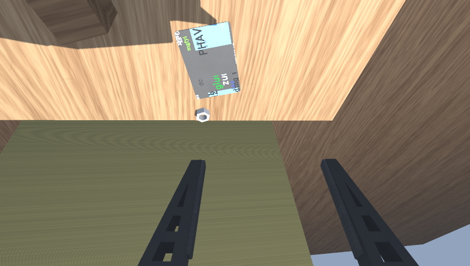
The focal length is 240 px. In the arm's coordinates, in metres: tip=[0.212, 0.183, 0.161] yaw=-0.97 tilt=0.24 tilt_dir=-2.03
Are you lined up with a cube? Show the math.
Cube: at (75, 18)
Where the gripper would land: (228, 6)
Gap right in the picture ≈ -0.113 m
Gap up in the picture ≈ 0.016 m (as if seen from straight overhead; perspective puts the point's pixel below the landing spot)
Picture right, in the arm's axes = (cos(yaw), sin(yaw)) = (cos(-0.97), sin(-0.97)) = (0.565, -0.825)
Picture up, in the arm's axes = (-sin(yaw), cos(yaw)) = (0.825, 0.565)
Move = gap right × picture right + gap up × picture up = -0.113 × (0.565, -0.825) + 0.016 × (0.825, 0.565) = (-0.051, 0.102) m
Target = tip + move = (0.212, 0.183) + (-0.051, 0.102) = (0.161, 0.285) m
Length of the move = √((-0.051)² + 0.102²) = 0.114 m
Lined up (within 0.02 m)? 0.114 ≥ 0.02, so no
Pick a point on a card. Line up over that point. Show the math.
Card: at (209, 59)
Where the gripper would land: (228, 6)
Gap right in the picture ≈ -0.022 m
Gap up in the picture ≈ -0.050 m
Picture right, in the arm's axes = (cos(yaw), sin(yaw)) = (cos(-0.97), sin(-0.97)) = (0.565, -0.825)
Picture up, in the arm's axes = (-sin(yaw), cos(yaw)) = (0.825, 0.565)
Move = gap right × picture right + gap up × picture up = -0.022 × (0.565, -0.825) + (-0.050) × (0.825, 0.565) = (-0.054, -0.010) m
Target = tip + move = (0.212, 0.183) + (-0.054, -0.010) = (0.158, 0.173) m
Length of the move = √((-0.054)² + (-0.010)²) = 0.055 m
Already lined up (within 0.02 m)? 0.055 ≥ 0.02, so no
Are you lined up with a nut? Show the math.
Nut: at (202, 117)
Where the gripper would land: (228, 6)
Gap right in the picture ≈ -0.040 m
Gap up in the picture ≈ -0.133 m
Picture right, in the arm's axes = (cos(yaw), sin(yaw)) = (cos(-0.97), sin(-0.97)) = (0.565, -0.825)
Picture up, in the arm's axes = (-sin(yaw), cos(yaw)) = (0.825, 0.565)
Move = gap right × picture right + gap up × picture up = -0.040 × (0.565, -0.825) + (-0.133) × (0.825, 0.565) = (-0.132, -0.042) m
Target = tip + move = (0.212, 0.183) + (-0.132, -0.042) = (0.080, 0.141) m
Length of the move = √((-0.132)² + (-0.042)²) = 0.139 m
Lined up (within 0.02 m)? 0.139 ≥ 0.02, so no
